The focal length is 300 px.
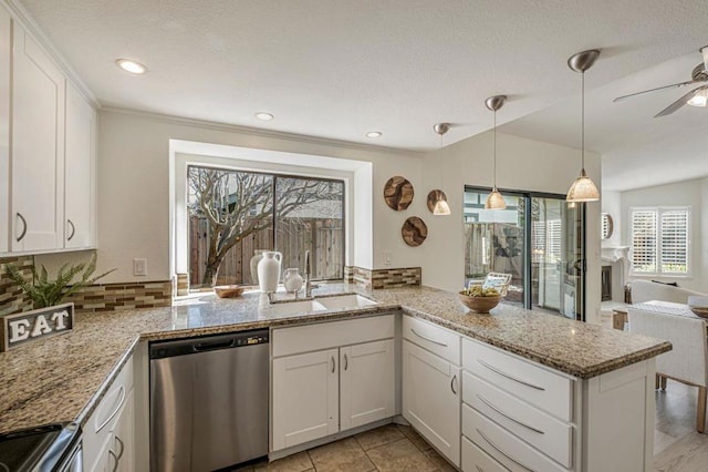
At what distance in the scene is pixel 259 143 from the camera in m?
2.50

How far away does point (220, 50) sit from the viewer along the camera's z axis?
1.38 m

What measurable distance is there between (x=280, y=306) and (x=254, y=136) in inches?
55.2

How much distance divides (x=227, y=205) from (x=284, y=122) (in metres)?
1.07

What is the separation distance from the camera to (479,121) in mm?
2264

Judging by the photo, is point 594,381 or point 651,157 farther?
point 651,157

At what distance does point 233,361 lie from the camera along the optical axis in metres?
1.78

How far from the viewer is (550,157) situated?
13.1ft

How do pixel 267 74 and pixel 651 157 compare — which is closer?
pixel 267 74

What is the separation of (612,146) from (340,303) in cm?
440

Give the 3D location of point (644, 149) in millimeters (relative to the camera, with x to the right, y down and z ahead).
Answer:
(4191, -1253, 4324)

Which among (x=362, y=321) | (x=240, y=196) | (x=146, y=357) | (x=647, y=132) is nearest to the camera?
(x=146, y=357)

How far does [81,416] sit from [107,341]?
2.29ft

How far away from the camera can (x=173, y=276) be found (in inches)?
92.8

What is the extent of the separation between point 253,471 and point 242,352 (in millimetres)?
739

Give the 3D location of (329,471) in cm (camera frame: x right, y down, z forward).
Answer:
(-15, 144, 184)

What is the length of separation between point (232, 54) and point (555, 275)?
14.9 ft

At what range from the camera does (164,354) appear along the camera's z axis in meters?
1.63

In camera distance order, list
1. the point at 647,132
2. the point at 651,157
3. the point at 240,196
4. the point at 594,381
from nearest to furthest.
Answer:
the point at 594,381 < the point at 240,196 < the point at 647,132 < the point at 651,157

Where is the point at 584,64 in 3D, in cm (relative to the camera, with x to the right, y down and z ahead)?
(112, -83, 145)

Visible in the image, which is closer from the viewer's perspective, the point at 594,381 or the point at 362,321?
the point at 594,381

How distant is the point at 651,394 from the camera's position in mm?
1372

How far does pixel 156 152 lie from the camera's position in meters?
2.15
